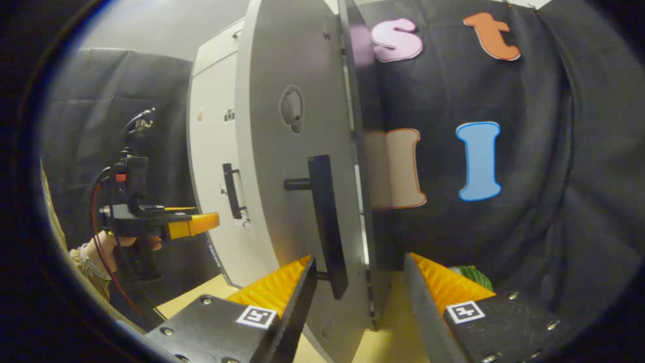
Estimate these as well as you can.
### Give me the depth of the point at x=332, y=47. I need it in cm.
26.4

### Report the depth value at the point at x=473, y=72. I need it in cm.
36.5

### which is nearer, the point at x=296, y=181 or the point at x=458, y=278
point at x=458, y=278

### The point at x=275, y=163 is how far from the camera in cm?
15.6

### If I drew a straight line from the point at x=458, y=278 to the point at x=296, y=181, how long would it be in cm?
12.8

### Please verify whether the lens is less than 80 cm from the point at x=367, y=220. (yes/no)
Yes

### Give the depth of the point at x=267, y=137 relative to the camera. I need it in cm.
14.8

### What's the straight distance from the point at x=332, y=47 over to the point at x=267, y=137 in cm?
23.8

